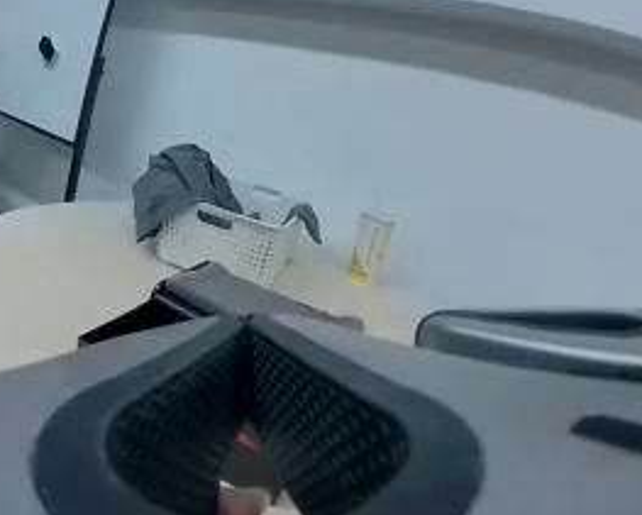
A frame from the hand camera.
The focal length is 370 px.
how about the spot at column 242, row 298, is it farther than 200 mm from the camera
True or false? True
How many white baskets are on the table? One
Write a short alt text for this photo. A wrist camera looks past dark gripper parts at a pale table with a white basket of grey cloth and a clear and yellow container.
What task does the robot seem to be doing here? Possibly tidying or handling laundry
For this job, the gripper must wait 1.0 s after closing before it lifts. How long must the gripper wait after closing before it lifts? 1.0 s
